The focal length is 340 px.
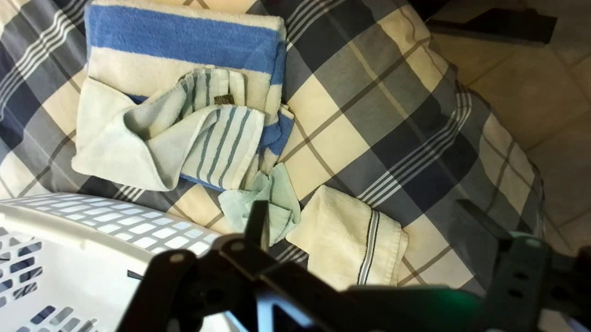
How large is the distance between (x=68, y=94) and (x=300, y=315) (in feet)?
2.56

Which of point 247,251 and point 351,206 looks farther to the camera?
point 351,206

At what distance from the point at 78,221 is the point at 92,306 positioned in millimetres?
400

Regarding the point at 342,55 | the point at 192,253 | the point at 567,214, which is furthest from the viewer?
the point at 567,214

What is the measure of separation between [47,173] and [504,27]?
51.86 inches

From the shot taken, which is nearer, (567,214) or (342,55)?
(342,55)

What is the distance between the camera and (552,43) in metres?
1.10

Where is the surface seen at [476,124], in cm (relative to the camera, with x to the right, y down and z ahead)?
(34.7, -8.3, 65.2)

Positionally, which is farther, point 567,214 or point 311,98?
point 567,214

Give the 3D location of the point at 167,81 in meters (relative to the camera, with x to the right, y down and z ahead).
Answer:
(-0.227, -0.152, 0.598)

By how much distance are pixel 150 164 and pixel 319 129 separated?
0.960ft

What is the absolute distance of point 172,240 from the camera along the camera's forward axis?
0.57m

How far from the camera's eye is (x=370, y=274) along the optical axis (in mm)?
617

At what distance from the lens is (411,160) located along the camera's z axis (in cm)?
58.3

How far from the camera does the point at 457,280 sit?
0.61 metres

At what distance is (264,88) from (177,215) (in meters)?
0.33

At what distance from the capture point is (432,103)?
23.64 inches

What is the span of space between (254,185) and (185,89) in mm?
199

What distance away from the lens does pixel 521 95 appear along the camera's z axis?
1167mm

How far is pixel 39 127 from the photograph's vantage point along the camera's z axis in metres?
0.72

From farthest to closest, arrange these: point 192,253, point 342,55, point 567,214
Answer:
point 567,214 > point 342,55 > point 192,253

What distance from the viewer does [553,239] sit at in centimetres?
126.8

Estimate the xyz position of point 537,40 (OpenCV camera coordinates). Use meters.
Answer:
(0.743, -0.392, 1.044)
